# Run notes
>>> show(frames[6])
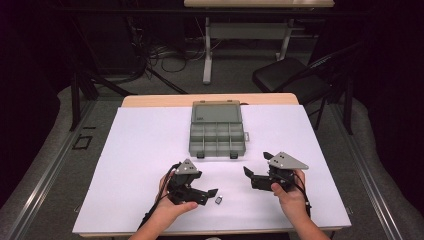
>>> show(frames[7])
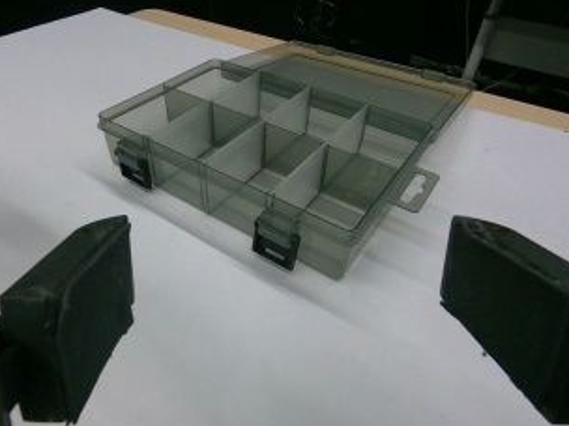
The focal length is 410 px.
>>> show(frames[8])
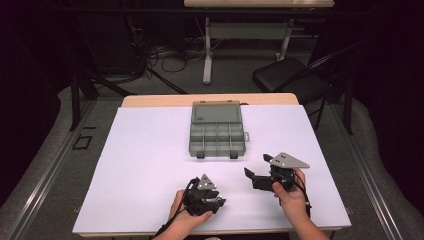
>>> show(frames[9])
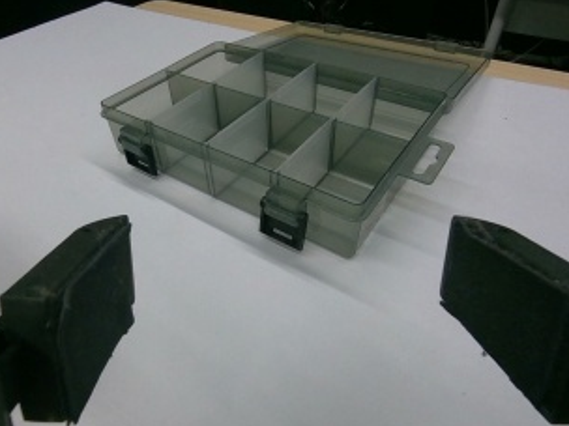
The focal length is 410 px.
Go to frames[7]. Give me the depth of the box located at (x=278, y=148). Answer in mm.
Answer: Around 284 millimetres.
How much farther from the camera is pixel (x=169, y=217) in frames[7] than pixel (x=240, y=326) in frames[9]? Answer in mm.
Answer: 68 millimetres.
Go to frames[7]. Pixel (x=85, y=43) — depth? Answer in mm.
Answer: Around 473 millimetres.
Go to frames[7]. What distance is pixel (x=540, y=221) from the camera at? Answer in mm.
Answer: Around 279 millimetres.
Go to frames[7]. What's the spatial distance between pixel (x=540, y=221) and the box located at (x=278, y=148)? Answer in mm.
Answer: Around 179 millimetres.
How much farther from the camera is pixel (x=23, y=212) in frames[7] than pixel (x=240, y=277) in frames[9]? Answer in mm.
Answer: 41 millimetres.
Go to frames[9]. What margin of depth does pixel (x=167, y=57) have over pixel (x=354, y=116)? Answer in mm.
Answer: Around 146 millimetres.
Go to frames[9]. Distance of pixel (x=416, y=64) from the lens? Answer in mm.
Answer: Around 394 millimetres.
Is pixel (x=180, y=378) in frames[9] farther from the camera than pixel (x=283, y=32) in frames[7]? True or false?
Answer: False.
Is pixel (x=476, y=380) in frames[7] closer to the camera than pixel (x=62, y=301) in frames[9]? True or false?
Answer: False.
